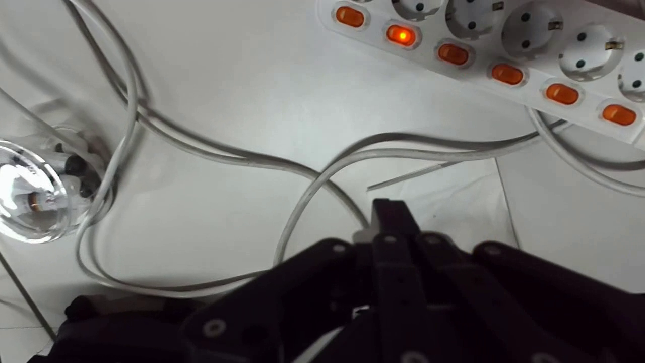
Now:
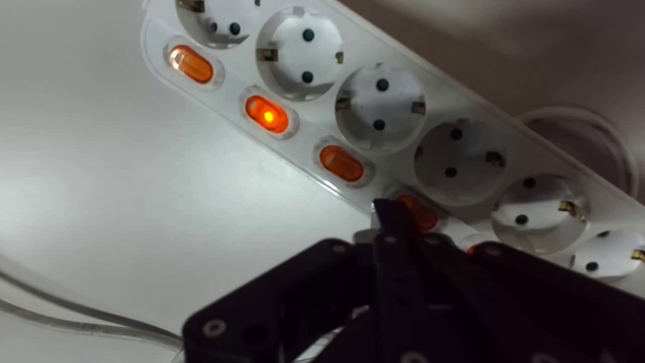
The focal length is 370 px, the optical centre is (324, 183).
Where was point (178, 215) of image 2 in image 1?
[311, 66]
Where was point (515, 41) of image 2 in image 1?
out of view
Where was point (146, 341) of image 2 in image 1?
[285, 169]
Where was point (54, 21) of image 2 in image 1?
out of view
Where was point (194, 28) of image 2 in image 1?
out of view
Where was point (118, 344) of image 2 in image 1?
[261, 177]
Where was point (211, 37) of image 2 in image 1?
out of view
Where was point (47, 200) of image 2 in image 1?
[216, 64]
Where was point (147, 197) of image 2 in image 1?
[289, 54]
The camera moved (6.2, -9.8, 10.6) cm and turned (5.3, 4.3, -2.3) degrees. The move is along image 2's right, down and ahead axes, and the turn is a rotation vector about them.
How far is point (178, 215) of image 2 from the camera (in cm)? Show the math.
Match in image 1: (311, 66)
Lens distortion: small
With the camera's turn undone = (311, 66) rotated by (-5.3, -4.3, 2.3) degrees = (288, 101)
Disparity in y = 101 - 215 = -114 px
Pixels from centre = 101 - 183 = -82 px
Depth = (focal length * move down - pixels from centre * move ahead) / disparity = (370 * (-9.8) - (-82) * 10.6) / (-114) = (-3626 - (-869.2)) / (-114) = -2756.8 / (-114) = 24.2 cm
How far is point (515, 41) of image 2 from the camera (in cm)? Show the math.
Match in image 1: out of view, so can't triangulate
Estimated depth ≈ 18.8 cm
